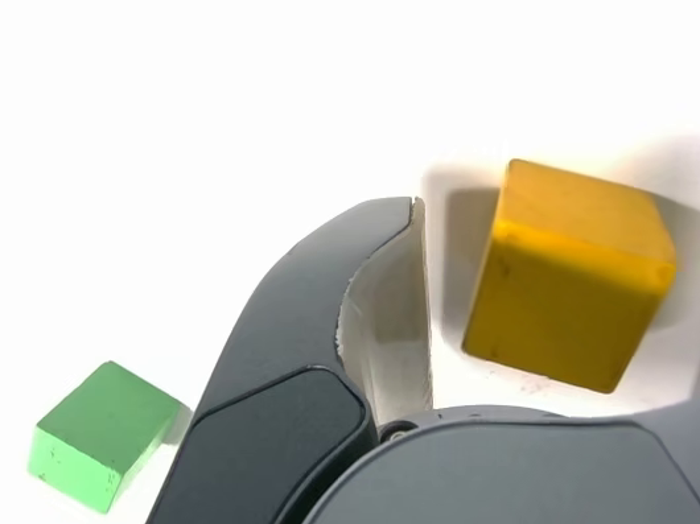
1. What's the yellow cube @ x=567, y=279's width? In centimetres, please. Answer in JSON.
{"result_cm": 4}
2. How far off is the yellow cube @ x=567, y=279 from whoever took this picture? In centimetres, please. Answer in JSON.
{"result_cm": 11}
